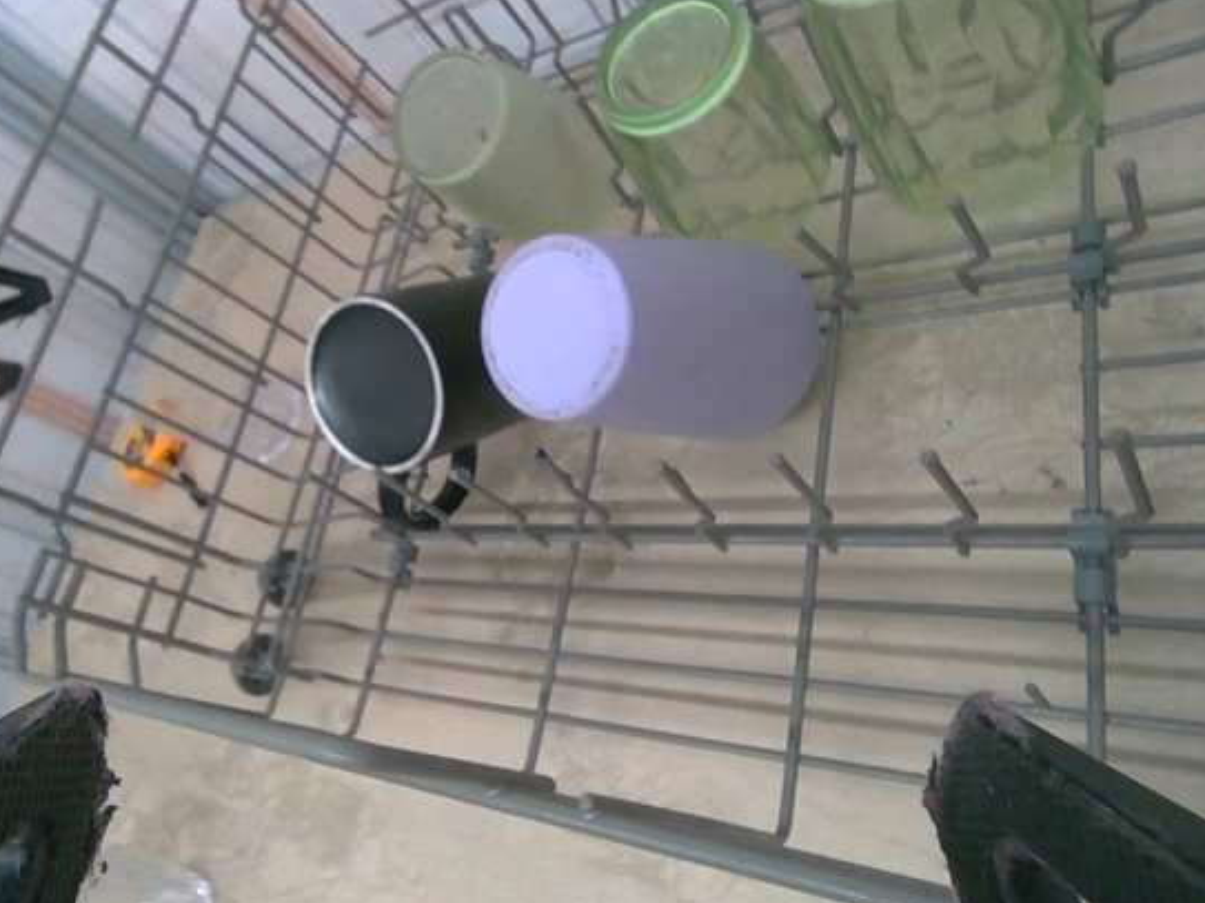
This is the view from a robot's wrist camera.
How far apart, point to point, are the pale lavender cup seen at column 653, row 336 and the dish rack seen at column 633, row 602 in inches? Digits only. 6.4
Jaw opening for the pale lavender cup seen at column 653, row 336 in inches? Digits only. 2.6
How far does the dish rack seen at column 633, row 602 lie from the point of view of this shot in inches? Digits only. 15.7
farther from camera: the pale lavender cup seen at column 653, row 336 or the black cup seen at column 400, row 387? black cup
